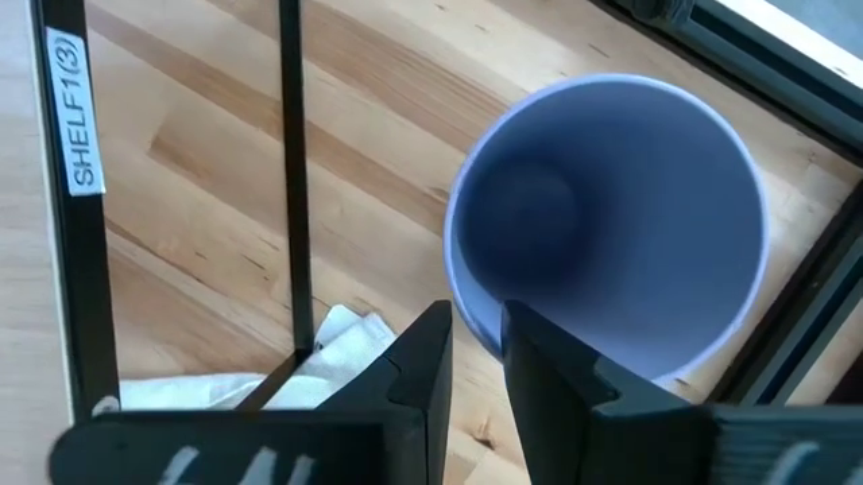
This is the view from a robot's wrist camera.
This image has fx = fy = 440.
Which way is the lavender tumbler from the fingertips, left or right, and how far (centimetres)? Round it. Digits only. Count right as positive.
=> +6
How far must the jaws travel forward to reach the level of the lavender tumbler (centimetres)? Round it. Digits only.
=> 7
